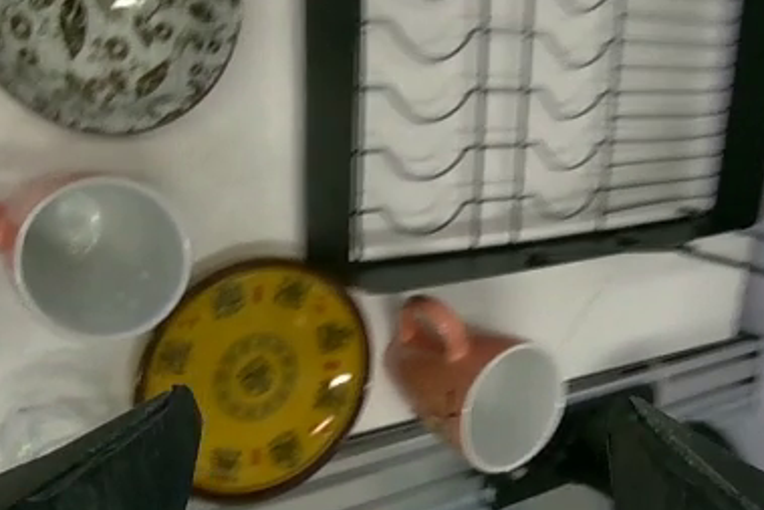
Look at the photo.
Would taping a card over the left half of the image leave the yellow patterned plate seen at (267, 341) mostly uncovered?
A: yes B: no
Answer: B
Seen through the front of a slide of this image, which side holds the yellow patterned plate seen at (267, 341), right or left?
A: left B: right
Answer: A
